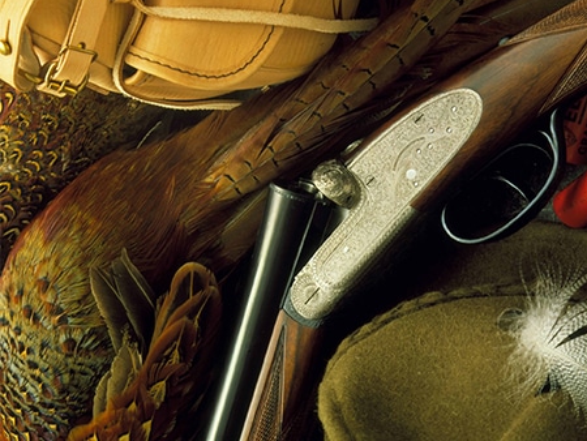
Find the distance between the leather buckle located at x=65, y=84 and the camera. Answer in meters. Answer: 0.493
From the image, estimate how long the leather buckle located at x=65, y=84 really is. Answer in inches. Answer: 1.1
